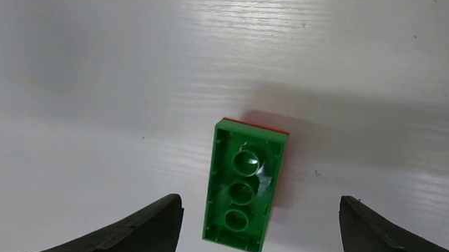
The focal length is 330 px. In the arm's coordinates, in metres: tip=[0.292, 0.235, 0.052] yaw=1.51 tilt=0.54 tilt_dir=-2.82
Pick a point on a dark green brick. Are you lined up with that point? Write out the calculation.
Dark green brick: at (249, 151)
Where the gripper would land: (263, 195)
Error right in the picture ≈ -0.005 m
Error up in the picture ≈ 0.023 m
Picture right, in the arm's axes = (cos(yaw), sin(yaw)) = (cos(1.51), sin(1.51)) = (0.061, 0.998)
Picture up, in the arm's axes = (-sin(yaw), cos(yaw)) = (-0.998, 0.061)
Move = error right × picture right + error up × picture up = -0.005 × (0.061, 0.998) + 0.023 × (-0.998, 0.061) = (-0.023, -0.004) m
New position = tip + move = (0.292, 0.235) + (-0.023, -0.004) = (0.269, 0.231) m
Length of the move = √((-0.023)² + (-0.004)²) = 0.023 m
Lined up (within 0.02 m)? 0.023 ≥ 0.02, so no
